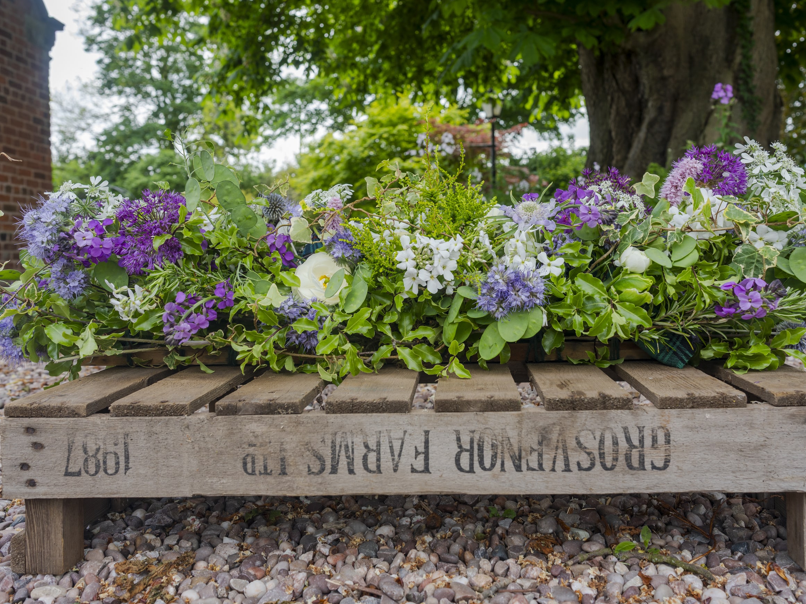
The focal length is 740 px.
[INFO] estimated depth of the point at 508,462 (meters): 0.849
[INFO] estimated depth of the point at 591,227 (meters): 1.017
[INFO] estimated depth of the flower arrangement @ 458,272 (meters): 0.957
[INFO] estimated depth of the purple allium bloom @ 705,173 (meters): 1.069
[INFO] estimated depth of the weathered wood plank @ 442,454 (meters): 0.854
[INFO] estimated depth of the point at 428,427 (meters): 0.850
